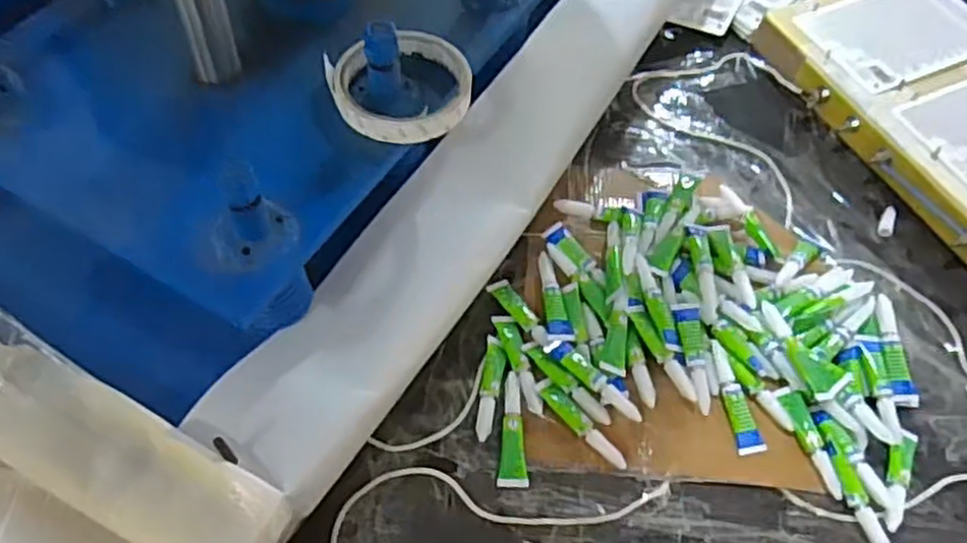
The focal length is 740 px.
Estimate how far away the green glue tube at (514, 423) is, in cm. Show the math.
Endpoints: (513, 371), (512, 488)
True size ≈ 8.2 cm
Size in pixels = √((513 − 512)² + (488 − 371)²) = 117 px
Depth = focal length × true size / size in pixels = 740 × 8.2 / 117 = 51.9 cm
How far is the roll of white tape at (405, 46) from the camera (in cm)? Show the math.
Endpoints: (326, 83), (472, 83)
True size ≈ 9.5 cm
Size in pixels = 472 − 326 = 146 px
Depth = focal length × true size / size in pixels = 740 × 9.5 / 146 = 48.2 cm
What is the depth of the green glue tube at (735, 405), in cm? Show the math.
Endpoints: (715, 339), (754, 454)
True size ≈ 8.6 cm
Size in pixels = √((754 − 715)² + (454 − 339)²) = 121 px
Depth = focal length × true size / size in pixels = 740 × 8.6 / 121 = 52.6 cm
